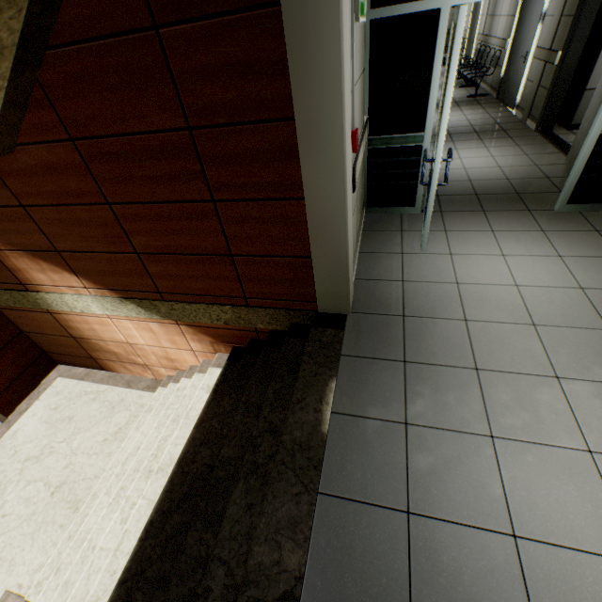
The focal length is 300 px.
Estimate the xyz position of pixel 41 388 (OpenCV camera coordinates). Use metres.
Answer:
(-4.19, 1.41, 4.87)

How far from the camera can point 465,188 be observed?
4375 mm

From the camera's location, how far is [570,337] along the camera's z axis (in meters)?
2.30

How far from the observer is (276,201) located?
221 cm

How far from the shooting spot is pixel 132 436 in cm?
385

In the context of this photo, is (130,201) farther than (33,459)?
No

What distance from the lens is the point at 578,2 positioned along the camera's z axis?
15.4ft

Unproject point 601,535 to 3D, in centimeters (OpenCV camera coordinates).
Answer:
(146, 114, 146)

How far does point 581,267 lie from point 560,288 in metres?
0.43

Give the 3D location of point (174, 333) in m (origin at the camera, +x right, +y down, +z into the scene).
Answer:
(-1.57, 0.40, 3.72)

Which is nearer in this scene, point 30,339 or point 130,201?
point 130,201

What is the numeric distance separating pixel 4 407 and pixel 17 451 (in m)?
0.81

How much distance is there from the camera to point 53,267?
3373mm

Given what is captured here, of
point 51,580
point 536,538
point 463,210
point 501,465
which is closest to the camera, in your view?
point 536,538

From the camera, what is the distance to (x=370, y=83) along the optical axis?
3215mm

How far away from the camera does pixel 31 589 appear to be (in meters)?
2.83

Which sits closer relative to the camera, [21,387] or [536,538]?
[536,538]

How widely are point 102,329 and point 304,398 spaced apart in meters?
3.29

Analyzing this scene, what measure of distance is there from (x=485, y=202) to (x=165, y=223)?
3.94 m

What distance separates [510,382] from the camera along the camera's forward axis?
82.6 inches

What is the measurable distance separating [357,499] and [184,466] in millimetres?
1670

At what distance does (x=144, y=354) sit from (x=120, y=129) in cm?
306

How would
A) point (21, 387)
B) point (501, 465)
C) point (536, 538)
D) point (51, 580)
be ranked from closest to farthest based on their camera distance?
point (536, 538), point (501, 465), point (51, 580), point (21, 387)
